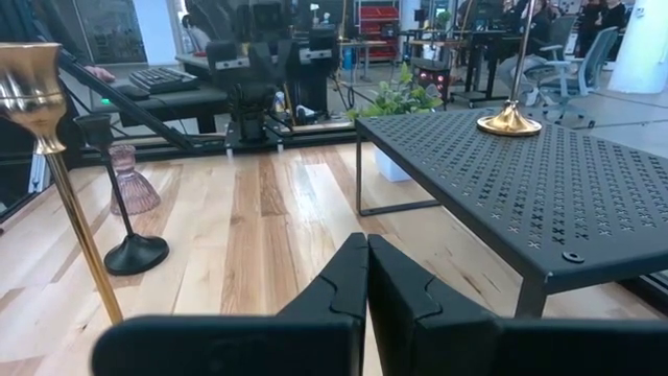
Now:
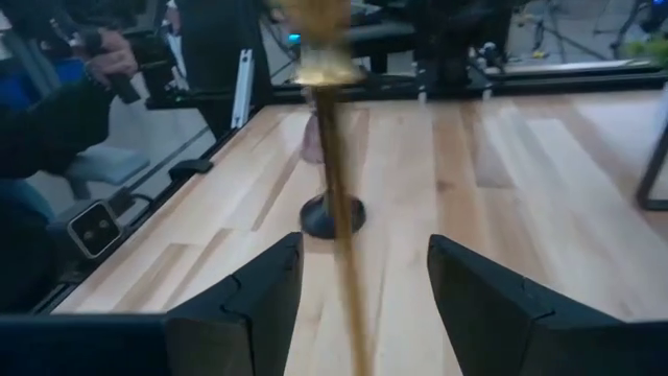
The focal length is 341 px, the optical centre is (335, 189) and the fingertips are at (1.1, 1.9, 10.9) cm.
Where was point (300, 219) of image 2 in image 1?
[104, 264]
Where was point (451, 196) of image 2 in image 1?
[240, 227]
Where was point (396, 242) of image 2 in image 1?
[191, 267]
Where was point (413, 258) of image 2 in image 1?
[204, 276]
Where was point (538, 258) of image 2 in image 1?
[292, 258]
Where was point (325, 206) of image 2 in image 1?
[127, 248]
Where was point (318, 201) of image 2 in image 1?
[122, 245]
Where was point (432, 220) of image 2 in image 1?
[223, 246]
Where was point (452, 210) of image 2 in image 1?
[239, 236]
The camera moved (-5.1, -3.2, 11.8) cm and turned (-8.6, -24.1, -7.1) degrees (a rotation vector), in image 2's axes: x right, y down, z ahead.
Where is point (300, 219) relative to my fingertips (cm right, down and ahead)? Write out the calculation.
Same point in image 1: (104, 264)
Lens distortion: small
Without the rotation = (104, 264) rotated by (8.6, 24.1, 7.1) degrees = (273, 188)
Shift in y = 188 − 219 = -31 px
Pixels from centre = 188 − 189 = -1 px
Depth = (focal length × move down − pixels from centre × move ahead) / shift = (341 × (-3.2) − (-1) × 11.8) / (-31) = (-1091.2 − (-11.8)) / (-31) = -1079.4 / (-31) = 34.8 cm
Right of the camera = (x − centre x) × depth / focal length = (300 − 335) × 34.8 / 341 = -3.6 cm
Down from the camera = (y − centre y) × depth / focal length = (219 − 189) × 34.8 / 341 = 3.1 cm
From the fingertips = (right, down, depth) − fingertips = (-3.6, 3.1, 34.8) − (1.1, 1.9, 10.9) = (-4.7, 1.2, 23.9) cm
If I closed now, would that point be between the fingertips? no
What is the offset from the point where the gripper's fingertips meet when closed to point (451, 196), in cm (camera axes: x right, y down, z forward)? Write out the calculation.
Same point in image 1: (240, 227)
Lens distortion: small
Without the rotation = (240, 227) rotated by (8.6, 24.1, 7.1) degrees = (385, 172)
Shift in x = 385 − 451 = -66 px
Pixels from centre = 385 − 335 = 50 px
Depth = (focal length × move right − pixels from centre × move ahead) / shift = (341 × (-5.1) − 50 × 11.8) / (-66) = (-1739.1 − 590) / (-66) = -2329.1 / (-66) = 35.3 cm
Right of the camera = (x − centre x) × depth / focal length = (451 − 335) × 35.3 / 341 = 12.0 cm
Down from the camera = (y − centre y) × depth / focal length = (196 − 189) × 35.3 / 341 = 0.7 cm
From the fingertips = (right, down, depth) − fingertips = (12.0, 0.7, 35.3) − (1.1, 1.9, 10.9) = (10.9, -1.2, 24.4) cm
If I closed now, would that point be between the fingertips? no
